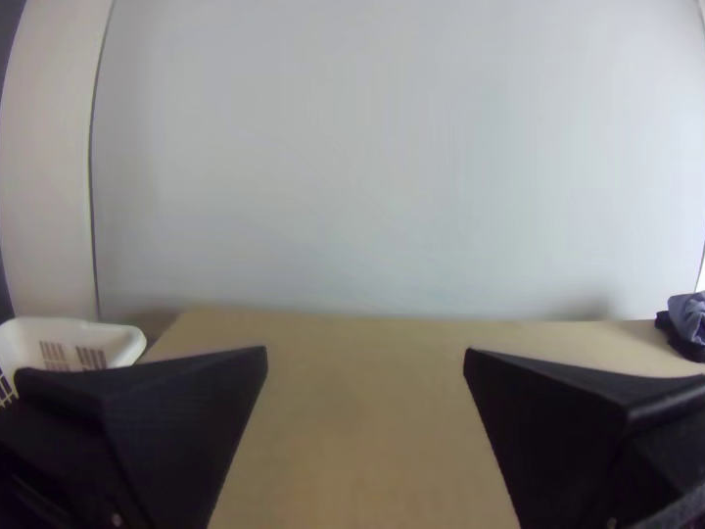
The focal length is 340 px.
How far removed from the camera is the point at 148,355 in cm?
39.8

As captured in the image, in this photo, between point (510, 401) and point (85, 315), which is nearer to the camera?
point (510, 401)

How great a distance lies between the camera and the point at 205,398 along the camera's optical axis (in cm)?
7.0

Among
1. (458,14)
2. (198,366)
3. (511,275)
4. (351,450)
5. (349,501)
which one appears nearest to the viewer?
(198,366)

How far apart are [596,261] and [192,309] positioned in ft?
3.00

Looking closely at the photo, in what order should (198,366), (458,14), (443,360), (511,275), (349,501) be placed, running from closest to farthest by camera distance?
(198,366) → (349,501) → (443,360) → (458,14) → (511,275)

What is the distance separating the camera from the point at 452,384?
0.40 m

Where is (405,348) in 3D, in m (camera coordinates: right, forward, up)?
(0.080, 0.492, -0.125)

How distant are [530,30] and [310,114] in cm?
52.5

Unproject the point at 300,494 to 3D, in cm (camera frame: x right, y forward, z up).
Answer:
(-4.5, 23.2, -19.1)

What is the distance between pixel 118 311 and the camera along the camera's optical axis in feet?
2.31

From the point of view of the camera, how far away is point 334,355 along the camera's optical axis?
0.46 meters

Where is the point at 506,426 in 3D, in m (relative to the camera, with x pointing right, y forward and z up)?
(0.041, 0.076, -0.044)

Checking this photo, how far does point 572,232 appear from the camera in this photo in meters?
0.67

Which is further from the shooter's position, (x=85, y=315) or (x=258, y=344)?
(x=85, y=315)

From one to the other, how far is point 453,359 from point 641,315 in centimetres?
78.5

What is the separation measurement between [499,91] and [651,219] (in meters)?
0.58

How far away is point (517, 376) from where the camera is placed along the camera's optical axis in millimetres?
75

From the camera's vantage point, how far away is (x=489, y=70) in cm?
56.8

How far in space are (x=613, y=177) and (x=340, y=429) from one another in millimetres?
820

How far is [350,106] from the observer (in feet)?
1.95

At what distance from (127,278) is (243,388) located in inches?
30.78
